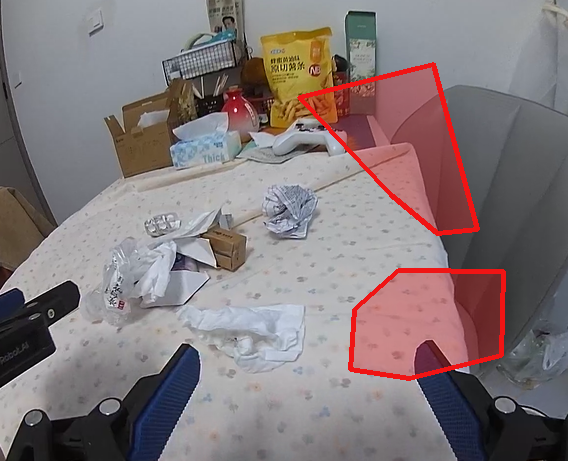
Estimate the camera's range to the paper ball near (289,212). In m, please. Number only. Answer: 0.360
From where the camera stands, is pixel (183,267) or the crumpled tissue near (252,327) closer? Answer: crumpled tissue near (252,327)
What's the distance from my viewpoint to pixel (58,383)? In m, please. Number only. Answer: 0.214
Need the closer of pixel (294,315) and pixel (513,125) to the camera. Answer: pixel (294,315)
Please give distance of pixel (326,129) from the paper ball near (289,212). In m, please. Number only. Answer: 0.304
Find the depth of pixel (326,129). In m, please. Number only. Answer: 0.589
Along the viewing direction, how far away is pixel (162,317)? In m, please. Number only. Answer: 0.280
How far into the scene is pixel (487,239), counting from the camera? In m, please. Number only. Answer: 0.509
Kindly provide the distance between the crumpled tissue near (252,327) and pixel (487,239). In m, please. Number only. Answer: 0.526
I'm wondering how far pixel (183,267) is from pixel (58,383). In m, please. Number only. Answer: 0.193
